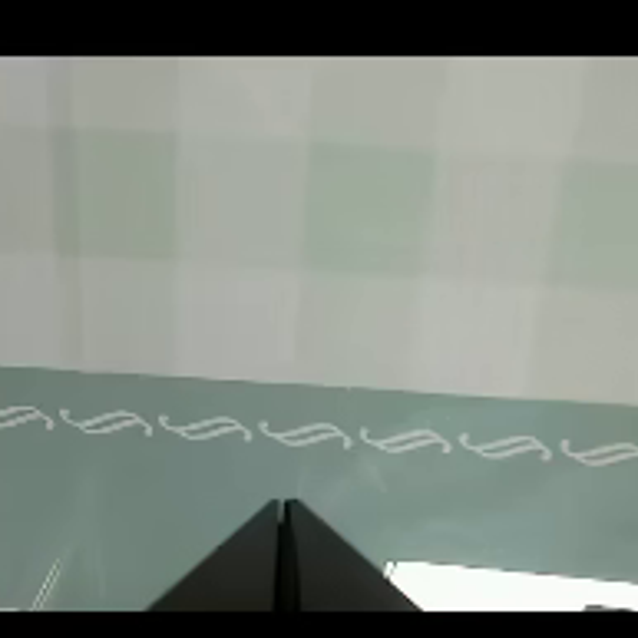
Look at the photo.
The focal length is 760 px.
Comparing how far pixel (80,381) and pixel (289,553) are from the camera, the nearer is pixel (289,553).
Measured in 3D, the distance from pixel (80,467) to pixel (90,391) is 0.03 m.
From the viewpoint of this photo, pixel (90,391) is 0.29 m away.
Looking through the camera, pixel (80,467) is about 0.30 m away.
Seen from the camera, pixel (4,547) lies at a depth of 0.31 m.
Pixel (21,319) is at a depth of 0.28 m.
